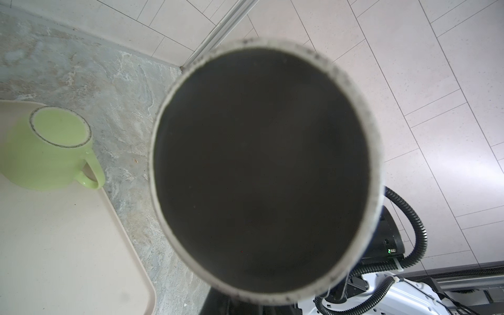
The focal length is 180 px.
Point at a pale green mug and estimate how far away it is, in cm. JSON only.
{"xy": [46, 151], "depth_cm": 20.9}
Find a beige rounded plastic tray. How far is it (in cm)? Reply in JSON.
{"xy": [72, 268], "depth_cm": 25.3}
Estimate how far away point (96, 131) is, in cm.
35.6
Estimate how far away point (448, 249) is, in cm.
54.1
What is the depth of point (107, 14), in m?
0.434
